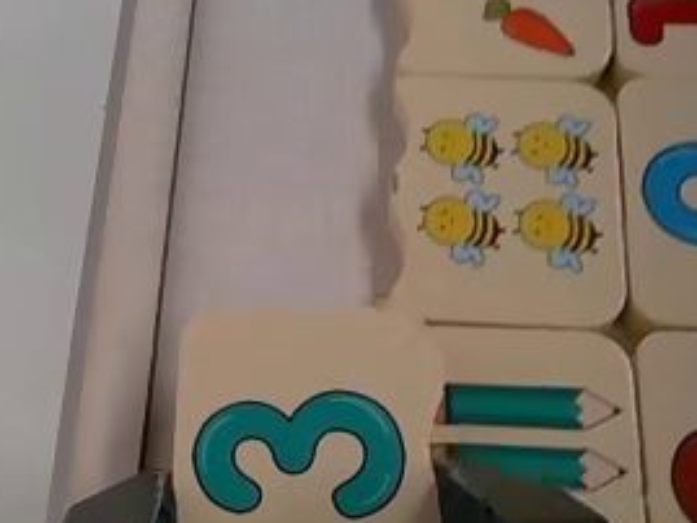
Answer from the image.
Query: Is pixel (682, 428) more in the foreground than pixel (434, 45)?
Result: yep
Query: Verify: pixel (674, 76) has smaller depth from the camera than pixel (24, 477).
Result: nope
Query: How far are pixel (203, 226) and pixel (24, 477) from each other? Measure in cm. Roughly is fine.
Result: 4 centimetres
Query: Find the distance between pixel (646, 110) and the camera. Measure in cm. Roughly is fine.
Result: 14 centimetres
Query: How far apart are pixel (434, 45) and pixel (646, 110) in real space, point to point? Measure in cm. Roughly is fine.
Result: 3 centimetres
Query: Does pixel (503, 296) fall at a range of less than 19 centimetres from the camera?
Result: yep
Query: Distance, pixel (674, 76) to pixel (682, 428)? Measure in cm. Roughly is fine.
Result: 5 centimetres
